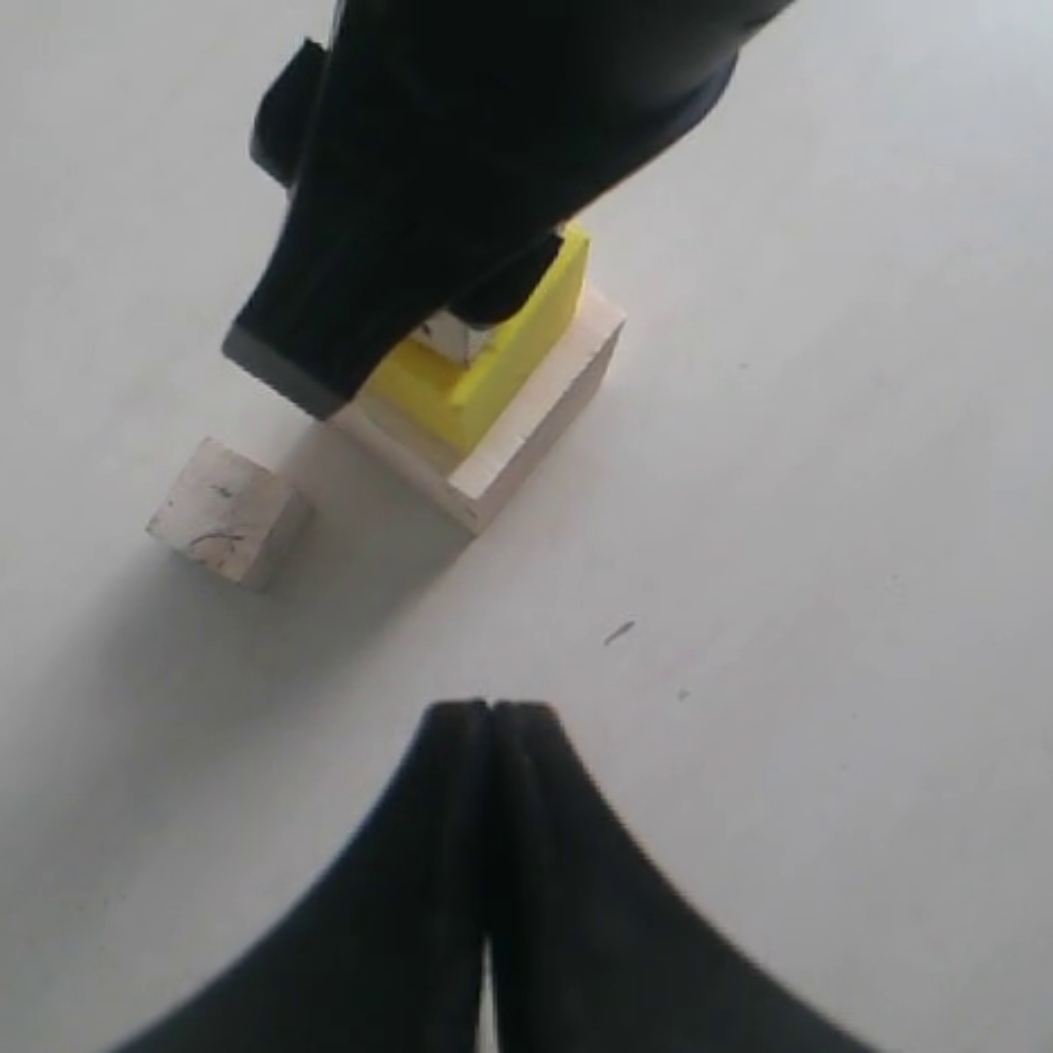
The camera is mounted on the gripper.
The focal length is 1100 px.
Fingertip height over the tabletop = 297 millimeters
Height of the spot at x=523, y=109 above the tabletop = 302 millimeters
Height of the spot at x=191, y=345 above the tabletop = 0 millimeters
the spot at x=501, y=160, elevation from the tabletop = 294 millimeters
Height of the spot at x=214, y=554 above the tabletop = 39 millimeters
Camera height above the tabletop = 420 millimeters
